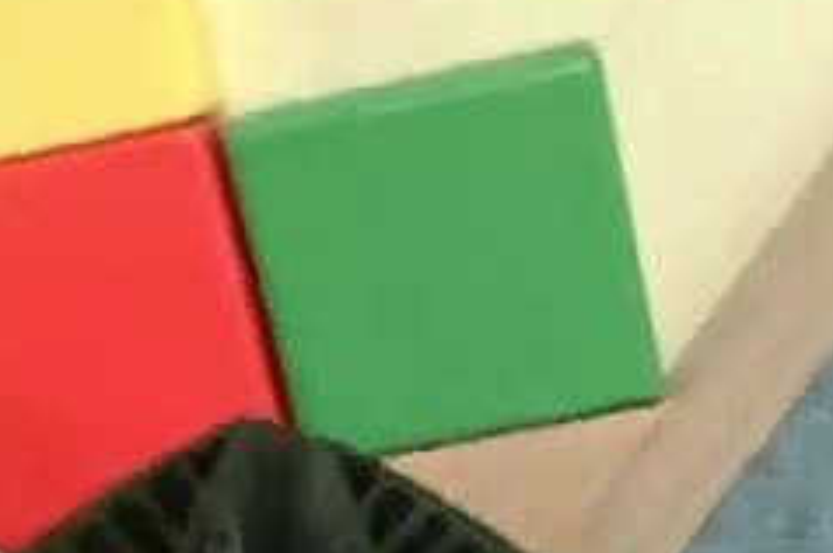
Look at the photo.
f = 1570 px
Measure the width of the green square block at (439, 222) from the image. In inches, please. 1.4 inches.
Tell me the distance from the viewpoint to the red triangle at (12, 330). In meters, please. 0.152 meters.
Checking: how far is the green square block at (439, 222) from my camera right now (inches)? 5.8 inches.
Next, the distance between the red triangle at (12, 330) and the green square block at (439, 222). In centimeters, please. 4.3 centimeters.
